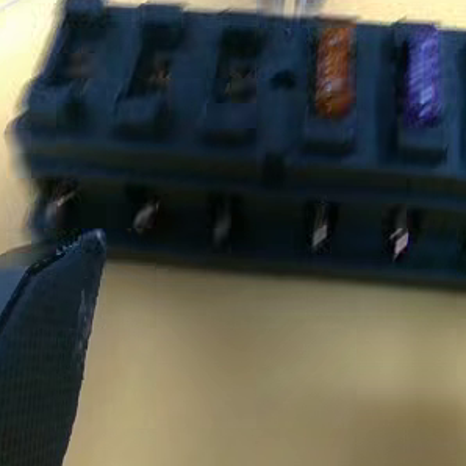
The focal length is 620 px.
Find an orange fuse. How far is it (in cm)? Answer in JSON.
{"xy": [335, 55], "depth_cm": 11.7}
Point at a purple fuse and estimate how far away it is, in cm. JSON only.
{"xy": [421, 105], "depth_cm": 11.0}
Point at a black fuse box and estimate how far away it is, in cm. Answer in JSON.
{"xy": [171, 132], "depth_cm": 11.3}
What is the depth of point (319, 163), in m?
0.108
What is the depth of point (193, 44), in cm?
12.3
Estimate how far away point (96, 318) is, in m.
0.124
